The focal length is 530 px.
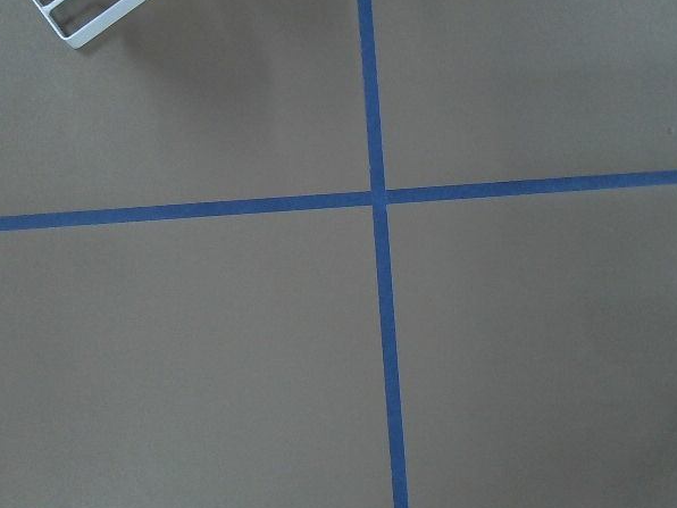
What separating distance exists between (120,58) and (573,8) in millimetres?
318

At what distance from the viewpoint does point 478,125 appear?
36.6cm

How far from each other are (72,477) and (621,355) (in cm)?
38.7

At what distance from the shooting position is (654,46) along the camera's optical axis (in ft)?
1.20

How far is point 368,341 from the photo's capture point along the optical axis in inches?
14.25

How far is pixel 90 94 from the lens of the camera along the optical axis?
37.3 cm

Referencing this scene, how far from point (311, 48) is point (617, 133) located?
22.0cm

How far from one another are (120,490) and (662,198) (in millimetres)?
424

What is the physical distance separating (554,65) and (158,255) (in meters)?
0.30

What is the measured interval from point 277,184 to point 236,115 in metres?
0.06

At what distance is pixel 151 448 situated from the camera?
0.36 m

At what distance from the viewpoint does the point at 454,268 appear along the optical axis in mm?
363

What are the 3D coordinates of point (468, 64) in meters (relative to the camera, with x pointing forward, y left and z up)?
(0.368, -0.090, 0.132)

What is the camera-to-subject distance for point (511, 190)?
36.4 cm

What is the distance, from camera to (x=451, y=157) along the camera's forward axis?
1.200ft

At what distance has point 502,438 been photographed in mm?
357

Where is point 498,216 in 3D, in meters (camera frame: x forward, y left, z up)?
(0.363, -0.110, 0.026)

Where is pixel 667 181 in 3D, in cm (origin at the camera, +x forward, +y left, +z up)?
(36.2, -22.7, 5.0)
